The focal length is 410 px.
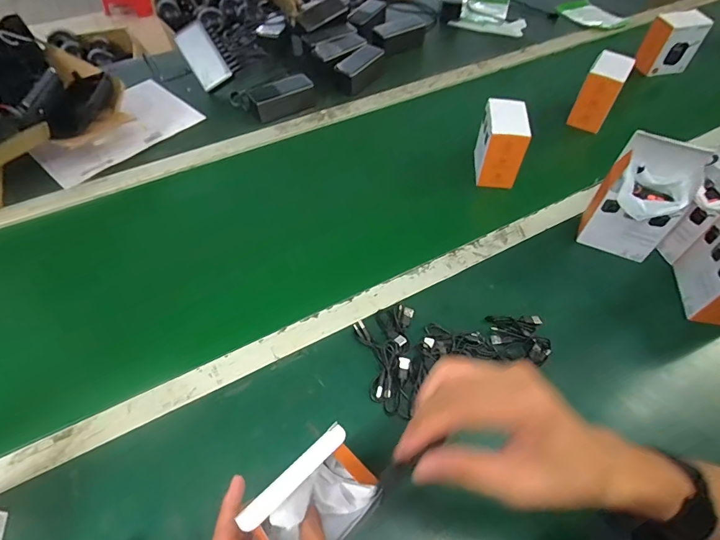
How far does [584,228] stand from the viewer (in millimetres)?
632

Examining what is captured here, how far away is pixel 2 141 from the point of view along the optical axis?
2.009 ft

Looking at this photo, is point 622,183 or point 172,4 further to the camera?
point 172,4

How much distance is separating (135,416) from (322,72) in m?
0.782

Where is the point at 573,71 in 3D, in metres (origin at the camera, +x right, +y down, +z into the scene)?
(0.420, -0.389, 0.804)

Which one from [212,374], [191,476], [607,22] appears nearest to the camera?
[191,476]

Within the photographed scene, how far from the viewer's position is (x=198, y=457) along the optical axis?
457 mm

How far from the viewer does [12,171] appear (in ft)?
2.704

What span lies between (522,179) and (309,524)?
2.870 feet

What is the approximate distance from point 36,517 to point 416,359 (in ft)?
1.442

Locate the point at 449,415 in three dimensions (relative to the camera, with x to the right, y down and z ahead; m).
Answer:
(0.058, 0.094, 0.265)

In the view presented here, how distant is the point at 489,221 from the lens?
2.785ft

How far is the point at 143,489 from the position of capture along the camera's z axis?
1.440ft

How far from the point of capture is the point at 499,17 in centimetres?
110.3

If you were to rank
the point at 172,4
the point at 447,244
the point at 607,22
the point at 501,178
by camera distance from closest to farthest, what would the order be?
the point at 501,178 < the point at 447,244 < the point at 607,22 < the point at 172,4

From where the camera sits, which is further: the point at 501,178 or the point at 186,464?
the point at 501,178

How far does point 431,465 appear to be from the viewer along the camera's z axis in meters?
0.264

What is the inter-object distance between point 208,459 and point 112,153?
602 millimetres

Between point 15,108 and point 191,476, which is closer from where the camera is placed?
point 191,476

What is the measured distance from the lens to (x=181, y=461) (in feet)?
1.491

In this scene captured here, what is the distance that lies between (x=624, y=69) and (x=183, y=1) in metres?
1.742

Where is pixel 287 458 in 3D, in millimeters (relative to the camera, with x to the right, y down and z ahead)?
(-81, 211, 459)

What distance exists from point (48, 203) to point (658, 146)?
3.104ft
